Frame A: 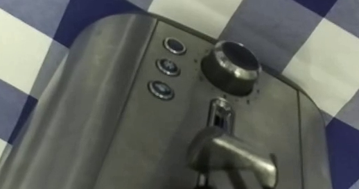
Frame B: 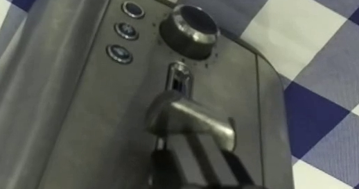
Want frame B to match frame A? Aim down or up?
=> up
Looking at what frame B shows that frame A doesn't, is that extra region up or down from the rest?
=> down
